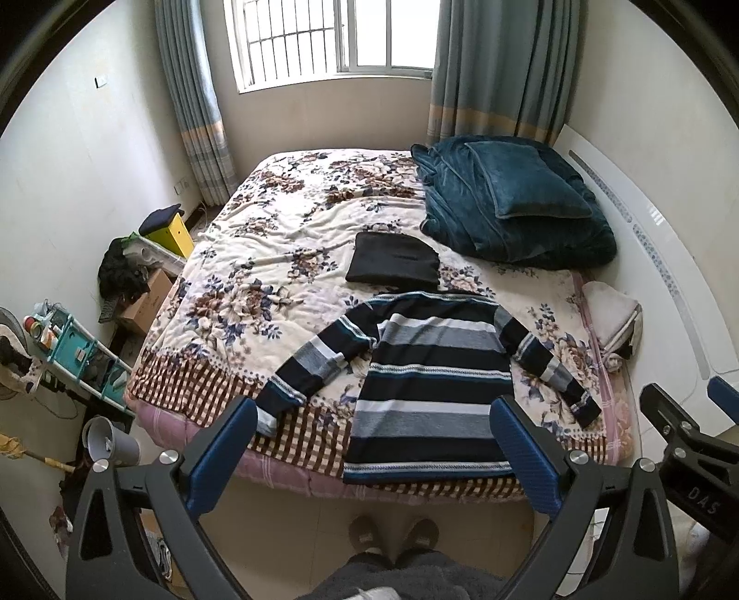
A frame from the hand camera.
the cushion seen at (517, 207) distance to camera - 85 centimetres
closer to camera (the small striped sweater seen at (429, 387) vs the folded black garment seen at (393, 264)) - The small striped sweater
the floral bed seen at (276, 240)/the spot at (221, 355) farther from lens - The floral bed seen at (276, 240)
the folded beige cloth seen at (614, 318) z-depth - 76 centimetres
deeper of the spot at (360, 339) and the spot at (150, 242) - The spot at (150, 242)
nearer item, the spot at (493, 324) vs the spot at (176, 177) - The spot at (493, 324)
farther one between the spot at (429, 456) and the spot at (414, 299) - The spot at (414, 299)
